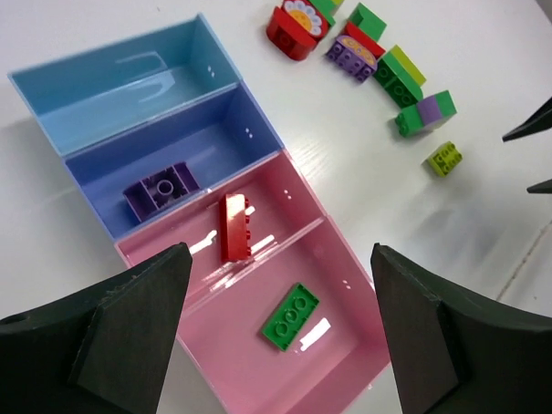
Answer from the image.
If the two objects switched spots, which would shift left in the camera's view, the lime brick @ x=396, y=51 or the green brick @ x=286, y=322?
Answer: The lime brick.
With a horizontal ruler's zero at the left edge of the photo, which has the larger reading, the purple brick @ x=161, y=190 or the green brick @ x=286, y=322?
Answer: The green brick.
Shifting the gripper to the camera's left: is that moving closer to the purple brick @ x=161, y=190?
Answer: Yes.
